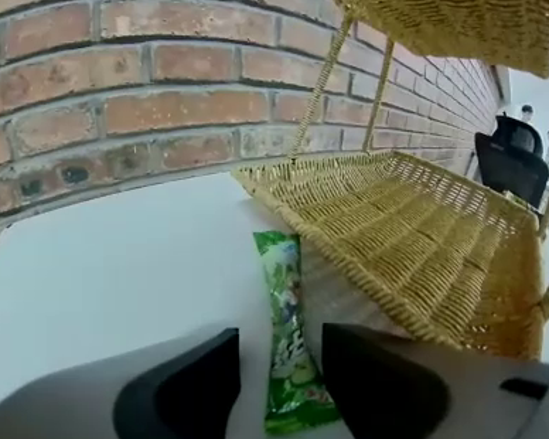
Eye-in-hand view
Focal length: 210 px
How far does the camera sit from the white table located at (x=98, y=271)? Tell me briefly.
Approximately 14.3 cm.
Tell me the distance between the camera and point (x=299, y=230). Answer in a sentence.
It's about 11.1 cm away.
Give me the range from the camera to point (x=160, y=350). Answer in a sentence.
Its depth is about 10.2 cm.
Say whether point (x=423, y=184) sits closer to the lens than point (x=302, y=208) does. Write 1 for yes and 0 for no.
0
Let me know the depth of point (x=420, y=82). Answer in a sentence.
Point (x=420, y=82) sits about 52.2 cm away.
